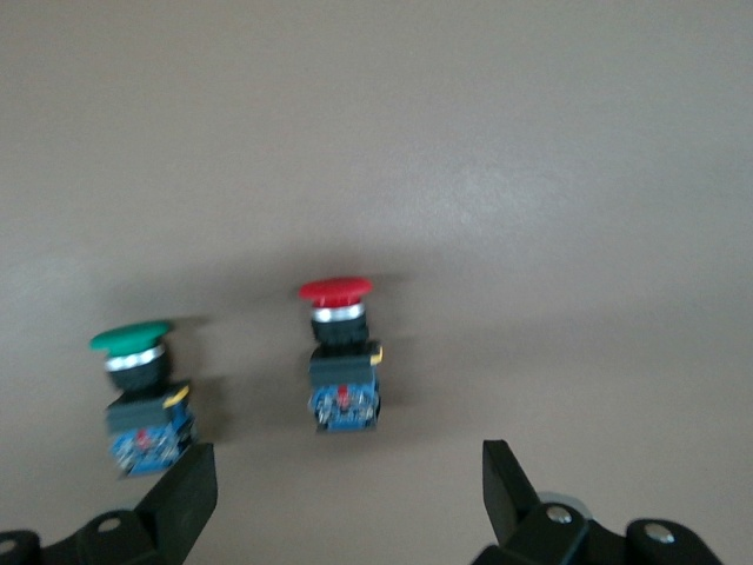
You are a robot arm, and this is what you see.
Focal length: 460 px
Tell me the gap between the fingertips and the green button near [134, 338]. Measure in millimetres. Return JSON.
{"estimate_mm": 152}
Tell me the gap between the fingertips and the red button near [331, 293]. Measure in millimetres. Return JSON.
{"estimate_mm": 96}
